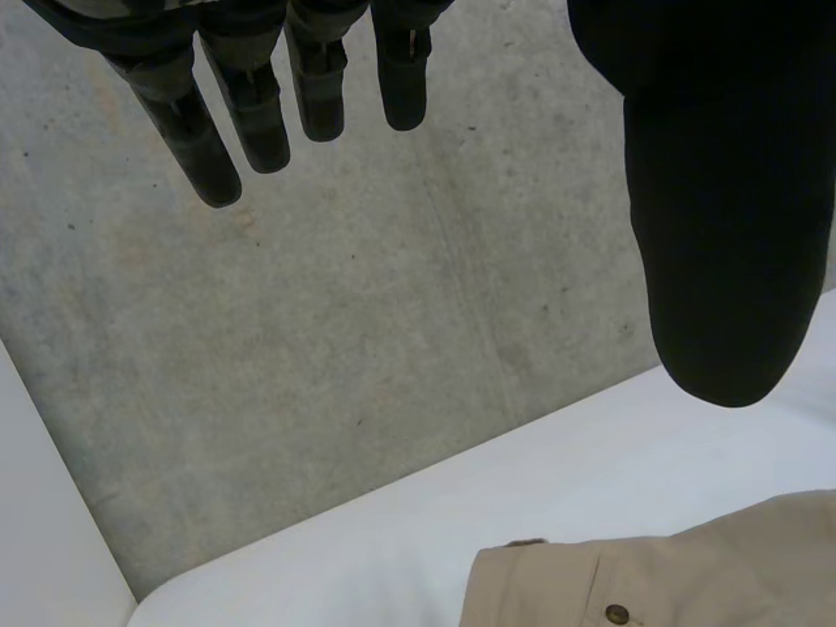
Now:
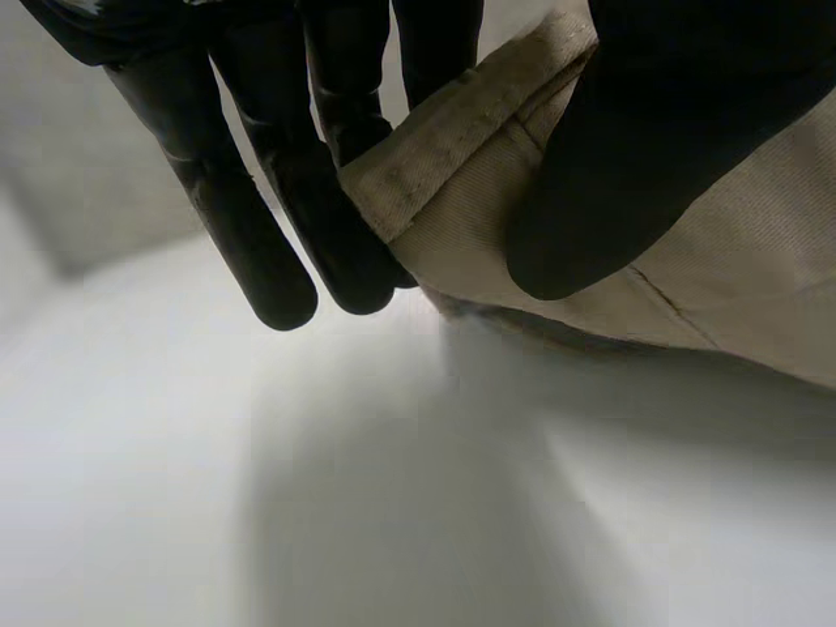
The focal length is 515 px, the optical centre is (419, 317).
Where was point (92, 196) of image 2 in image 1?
[190, 520]
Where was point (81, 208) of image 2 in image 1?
[181, 530]
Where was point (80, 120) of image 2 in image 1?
[188, 462]
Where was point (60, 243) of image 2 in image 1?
[161, 562]
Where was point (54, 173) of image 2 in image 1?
[163, 505]
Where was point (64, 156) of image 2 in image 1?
[173, 491]
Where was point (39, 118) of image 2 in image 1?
[158, 465]
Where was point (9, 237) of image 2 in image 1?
[122, 564]
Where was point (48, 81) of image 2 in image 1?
[168, 438]
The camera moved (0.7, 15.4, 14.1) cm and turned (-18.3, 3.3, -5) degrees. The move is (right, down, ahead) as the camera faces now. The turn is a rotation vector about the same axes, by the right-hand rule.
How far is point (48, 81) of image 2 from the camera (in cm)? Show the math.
In image 1: (168, 438)
Lens distortion: small
Corrected for the turn = (168, 438) rotated by (18.3, -3.3, 5) degrees = (132, 249)
Parallax in y = 249 - 81 = 168 px
Pixels from centre = 249 - 317 = -68 px
Depth = (focal length · move down - pixels from centre · move ahead) / parallax = (515 · 15.4 - (-68) · 14.1) / 168 = (7931 - (-958.8)) / 168 = 8889.8 / 168 = 52.9 cm
